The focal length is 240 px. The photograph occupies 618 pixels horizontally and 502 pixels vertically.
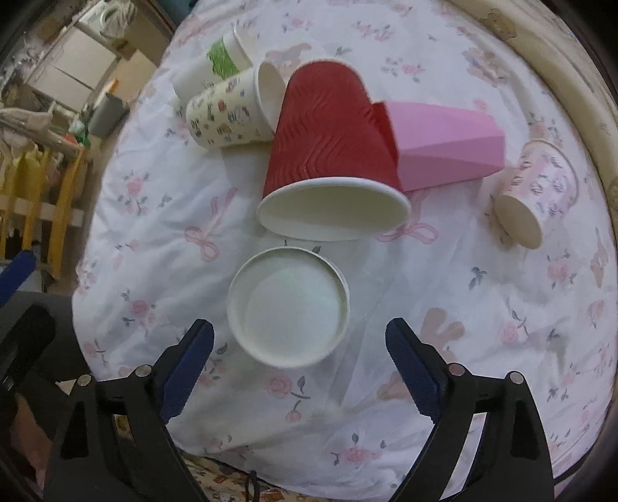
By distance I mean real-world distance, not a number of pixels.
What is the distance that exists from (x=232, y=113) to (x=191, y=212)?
3.73 inches

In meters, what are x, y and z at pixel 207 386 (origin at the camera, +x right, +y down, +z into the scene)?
(-0.078, 0.110, 0.170)

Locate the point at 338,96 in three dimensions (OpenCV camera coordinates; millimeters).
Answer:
(23, -94, 114)

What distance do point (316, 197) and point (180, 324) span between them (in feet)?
0.52

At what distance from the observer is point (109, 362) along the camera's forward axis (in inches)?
7.09

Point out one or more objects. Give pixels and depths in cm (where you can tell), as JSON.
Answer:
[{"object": "small pink-print cup", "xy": [536, 193]}, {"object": "pink faceted cup", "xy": [444, 146], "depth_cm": 11.2}, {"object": "red ripple cup", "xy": [332, 155], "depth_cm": 9.9}, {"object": "cartoon-print cup", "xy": [232, 115], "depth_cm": 13.9}, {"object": "green-band cup", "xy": [216, 65]}]

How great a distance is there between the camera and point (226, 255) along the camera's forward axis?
18.3 centimetres

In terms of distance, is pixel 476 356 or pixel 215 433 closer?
pixel 476 356

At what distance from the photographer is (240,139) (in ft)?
0.53

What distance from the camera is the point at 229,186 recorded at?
0.19 m

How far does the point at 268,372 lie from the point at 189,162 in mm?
201

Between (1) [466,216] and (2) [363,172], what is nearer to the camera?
(2) [363,172]

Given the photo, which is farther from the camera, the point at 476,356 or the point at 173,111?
the point at 173,111

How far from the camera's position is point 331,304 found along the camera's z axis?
0.10m

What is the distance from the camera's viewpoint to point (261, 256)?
0.329 ft

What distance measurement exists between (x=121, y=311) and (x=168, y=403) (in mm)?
182

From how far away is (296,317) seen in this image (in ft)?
0.32

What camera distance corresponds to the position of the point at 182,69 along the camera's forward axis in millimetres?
158
